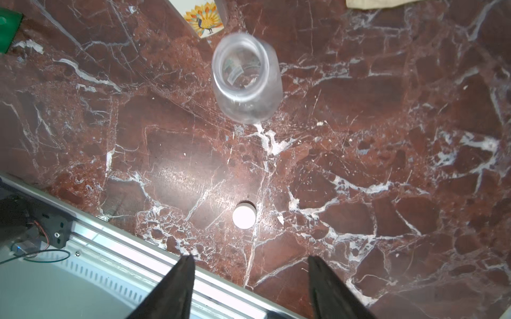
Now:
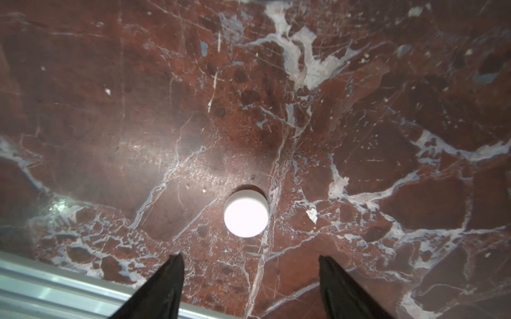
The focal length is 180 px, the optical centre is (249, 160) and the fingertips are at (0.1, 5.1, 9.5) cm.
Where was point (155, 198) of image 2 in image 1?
[199, 204]
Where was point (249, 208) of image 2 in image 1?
[245, 213]
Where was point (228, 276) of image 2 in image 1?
[234, 254]
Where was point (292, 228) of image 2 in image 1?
[270, 226]
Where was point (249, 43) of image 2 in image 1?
[246, 135]
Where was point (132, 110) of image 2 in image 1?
[194, 162]
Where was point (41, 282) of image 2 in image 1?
[135, 249]
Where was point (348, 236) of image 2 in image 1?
[303, 234]
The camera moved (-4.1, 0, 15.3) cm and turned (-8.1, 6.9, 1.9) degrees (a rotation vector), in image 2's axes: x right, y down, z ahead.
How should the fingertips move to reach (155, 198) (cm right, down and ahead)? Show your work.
In image 1: (199, 204)
Lens distortion: small
Corrected for the turn = (199, 204) rotated by (8.1, -6.9, -1.9) degrees = (177, 181)
Disparity in x = 177 − 155 = 22 px
Pixels from centre = 177 − 249 = -72 px
Depth = (focal length × move right − pixels from centre × move ahead) / disparity = (180 × (-4.1) − (-72) × 15.3) / 22 = (-738 − (-1101.6)) / 22 = 363.6 / 22 = 16.5 cm
Right of the camera ≈ -8.6 cm
Down from the camera ≈ 3.2 cm
From the fingertips = (right, down, depth) − fingertips = (-8.6, 3.2, 16.5) − (0.1, 5.1, 9.5) = (-8.7, -1.9, 7.0) cm
If I closed now, would that point be between the fingertips? no
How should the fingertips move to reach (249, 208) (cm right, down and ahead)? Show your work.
In image 1: (245, 213)
Lens distortion: small
Corrected for the turn = (245, 213) rotated by (8.1, -6.9, -1.9) degrees = (225, 187)
Disparity in x = 225 − 249 = -24 px
Pixels from centre = 225 − 249 = -24 px
Depth = (focal length × move right − pixels from centre × move ahead) / disparity = (180 × (-4.1) − (-24) × 15.3) / (-24) = (-738 − (-367.2)) / (-24) = -370.8 / (-24) = 15.5 cm
Right of the camera ≈ 0.0 cm
Down from the camera ≈ 3.9 cm
From the fingertips = (right, down, depth) − fingertips = (0.0, 3.9, 15.5) − (0.1, 5.1, 9.5) = (-0.1, -1.2, 6.0) cm
If I closed now, would that point be between the fingertips? no
